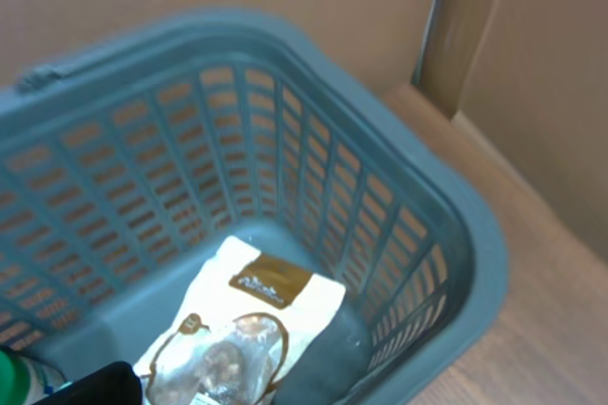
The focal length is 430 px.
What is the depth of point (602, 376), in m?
0.499
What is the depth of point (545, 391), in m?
0.483
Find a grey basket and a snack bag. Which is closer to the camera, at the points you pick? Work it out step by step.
Grey basket: at (190, 136), depth ~ 34.7 cm
Snack bag: at (260, 306), depth ~ 42.1 cm
Depths: 34.7 < 42.1
Closer to the camera: grey basket
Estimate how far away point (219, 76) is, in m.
0.321
